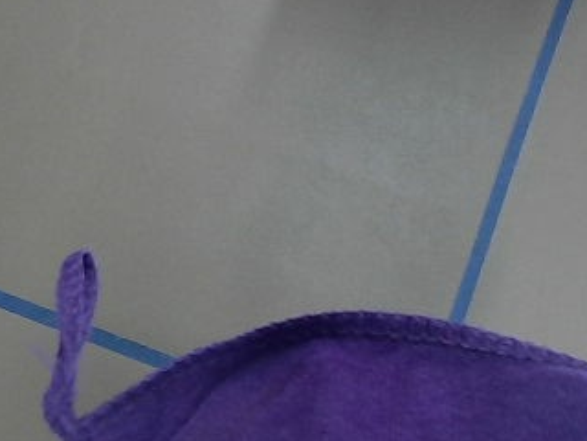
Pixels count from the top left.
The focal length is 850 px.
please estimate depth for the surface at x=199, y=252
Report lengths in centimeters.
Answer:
~53.6cm
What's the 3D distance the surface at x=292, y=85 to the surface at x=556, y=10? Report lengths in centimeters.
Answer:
~20.3cm
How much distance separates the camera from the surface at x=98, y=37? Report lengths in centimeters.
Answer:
~58.1cm
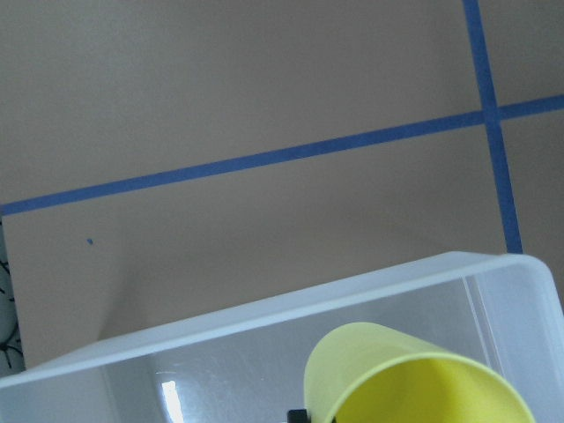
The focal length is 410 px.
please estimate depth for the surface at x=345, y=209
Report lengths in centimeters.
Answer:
~29.8cm
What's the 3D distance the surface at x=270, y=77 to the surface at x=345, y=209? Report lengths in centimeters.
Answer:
~11.3cm
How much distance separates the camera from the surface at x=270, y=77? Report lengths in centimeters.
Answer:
~30.5cm
